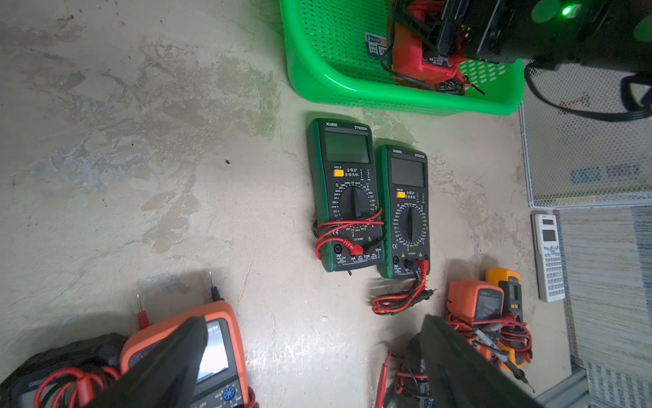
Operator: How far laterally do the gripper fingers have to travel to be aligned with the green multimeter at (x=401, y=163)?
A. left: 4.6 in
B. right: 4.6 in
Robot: B
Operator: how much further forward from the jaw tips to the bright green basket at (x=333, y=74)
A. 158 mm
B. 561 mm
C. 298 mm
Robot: A
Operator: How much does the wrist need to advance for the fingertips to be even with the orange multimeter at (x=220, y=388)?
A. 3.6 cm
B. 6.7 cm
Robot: A
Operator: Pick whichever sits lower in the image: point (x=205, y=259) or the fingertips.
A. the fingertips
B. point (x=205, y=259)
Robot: A
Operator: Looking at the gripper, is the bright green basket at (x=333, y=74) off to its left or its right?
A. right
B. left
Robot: A
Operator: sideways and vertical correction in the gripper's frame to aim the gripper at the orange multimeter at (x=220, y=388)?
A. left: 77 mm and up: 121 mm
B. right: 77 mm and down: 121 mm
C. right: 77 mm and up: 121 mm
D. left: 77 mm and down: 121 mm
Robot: D
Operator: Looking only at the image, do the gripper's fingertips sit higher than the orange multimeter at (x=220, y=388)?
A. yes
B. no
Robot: A
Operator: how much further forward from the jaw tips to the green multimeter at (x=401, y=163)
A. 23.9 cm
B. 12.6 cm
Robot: A
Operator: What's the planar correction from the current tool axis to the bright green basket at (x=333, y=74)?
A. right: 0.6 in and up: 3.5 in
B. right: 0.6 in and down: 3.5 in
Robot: A
